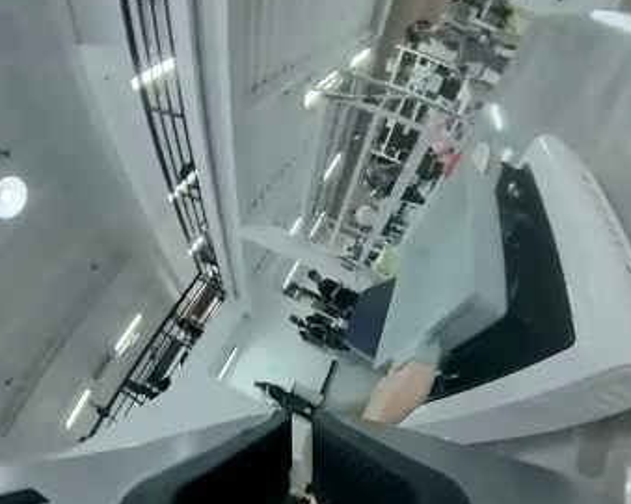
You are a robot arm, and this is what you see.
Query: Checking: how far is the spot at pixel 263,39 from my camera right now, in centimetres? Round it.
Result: 265 centimetres.
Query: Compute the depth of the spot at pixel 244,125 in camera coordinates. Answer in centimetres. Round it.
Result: 267 centimetres.
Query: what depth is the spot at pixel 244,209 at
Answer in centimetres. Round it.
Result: 367 centimetres.
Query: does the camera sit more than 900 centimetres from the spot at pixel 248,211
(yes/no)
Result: No.
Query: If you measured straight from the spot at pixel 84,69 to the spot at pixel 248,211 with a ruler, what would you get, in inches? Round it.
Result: 117 inches.
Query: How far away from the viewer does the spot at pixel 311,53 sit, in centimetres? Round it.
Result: 374 centimetres.
